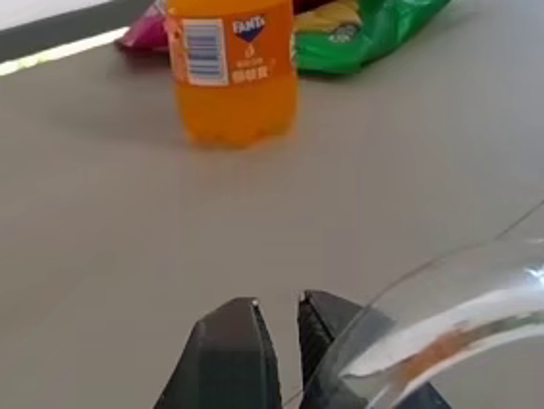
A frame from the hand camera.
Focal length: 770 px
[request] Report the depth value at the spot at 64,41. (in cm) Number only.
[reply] 78.1
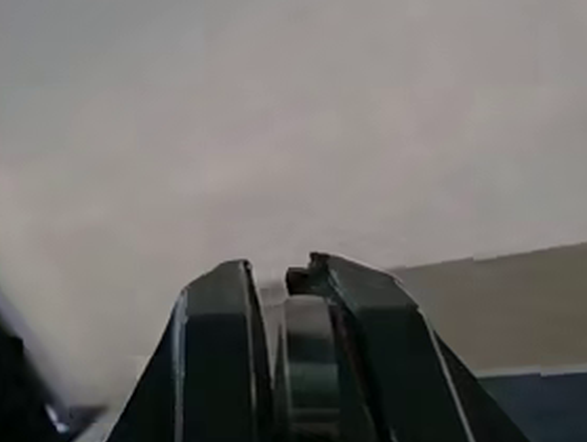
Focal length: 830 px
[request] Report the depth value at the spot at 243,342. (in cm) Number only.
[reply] 7.7
